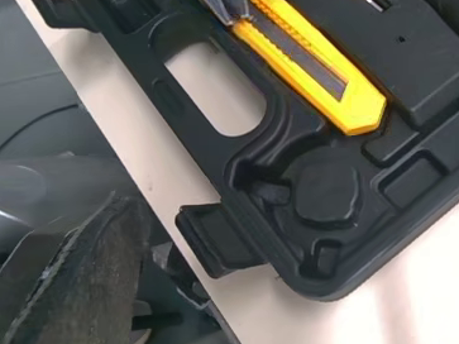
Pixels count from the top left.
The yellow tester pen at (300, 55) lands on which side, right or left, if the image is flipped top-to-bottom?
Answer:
right
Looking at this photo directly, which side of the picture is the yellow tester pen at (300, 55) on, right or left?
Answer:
right
